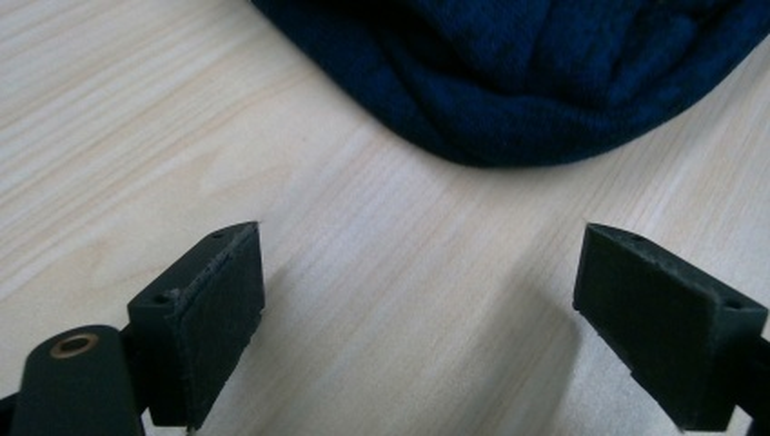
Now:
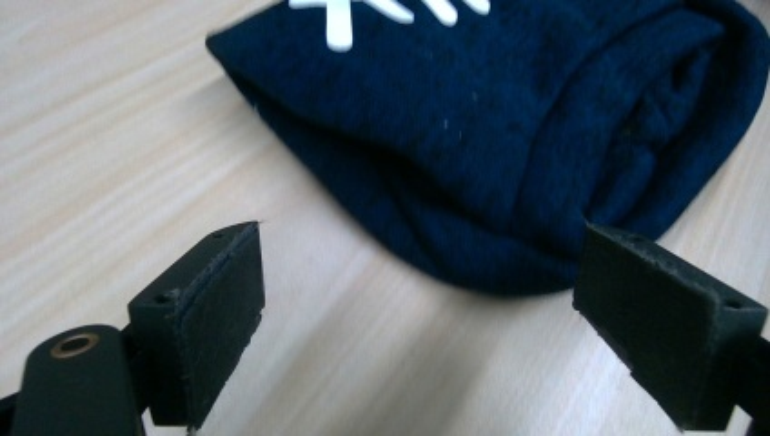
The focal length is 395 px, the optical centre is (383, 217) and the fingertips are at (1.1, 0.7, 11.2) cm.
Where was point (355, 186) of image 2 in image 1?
[352, 59]
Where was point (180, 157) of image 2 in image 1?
[167, 43]
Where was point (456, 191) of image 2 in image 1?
[462, 42]
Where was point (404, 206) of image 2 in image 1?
[405, 75]
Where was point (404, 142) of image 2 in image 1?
out of view
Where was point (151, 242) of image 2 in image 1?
[135, 124]
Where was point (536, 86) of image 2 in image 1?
out of view
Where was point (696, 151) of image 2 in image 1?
[745, 7]
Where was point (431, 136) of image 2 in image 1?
out of view
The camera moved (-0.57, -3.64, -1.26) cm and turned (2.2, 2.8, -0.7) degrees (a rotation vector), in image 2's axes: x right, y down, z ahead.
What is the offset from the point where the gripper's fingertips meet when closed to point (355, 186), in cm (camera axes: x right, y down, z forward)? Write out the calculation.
Match in image 1: (352, 59)
Lens distortion: small
Corrected for the turn = (352, 59) rotated by (-2.2, -2.8, 0.7) degrees = (335, 75)
Disparity in y = 75 - 186 = -111 px
Pixels from centre = 75 - 217 = -142 px
Depth = (focal length * move down - pixels from centre * move ahead) / disparity = (395 * (-3.64) - (-142) * (-1.26)) / (-111) = (-1437.8 - 178.92) / (-111) = -1616.72 / (-111) = 14.6 cm
Right of the camera = (x - centre x) * depth / focal length = (355 - 383) * 14.6 / 395 = -1.0 cm
Down from the camera = (y - centre y) * depth / focal length = (186 - 217) * 14.6 / 395 = -1.1 cm
From the fingertips = (right, down, depth) - fingertips = (-1.0, -1.1, 14.6) - (1.1, 0.7, 11.2) = (-2.1, -1.8, 3.4) cm
Between the fingers? no
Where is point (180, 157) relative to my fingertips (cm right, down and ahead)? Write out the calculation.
Match in image 1: (167, 43)
Lens distortion: small
Corrected for the turn = (167, 43) rotated by (-2.2, -2.8, 0.7) degrees = (147, 53)
Disparity in y = 53 - 157 = -104 px
Pixels from centre = 53 - 217 = -164 px
Depth = (focal length * move down - pixels from centre * move ahead) / disparity = (395 * (-3.64) - (-164) * (-1.26)) / (-104) = (-1437.8 - 206.64) / (-104) = -1644.44 / (-104) = 15.8 cm
Right of the camera = (x - centre x) * depth / focal length = (180 - 383) * 15.8 / 395 = -8.1 cm
Down from the camera = (y - centre y) * depth / focal length = (157 - 217) * 15.8 / 395 = -2.4 cm
From the fingertips = (right, down, depth) - fingertips = (-8.1, -2.4, 15.8) - (1.1, 0.7, 11.2) = (-9.2, -3.1, 4.6) cm
Between the fingers? no
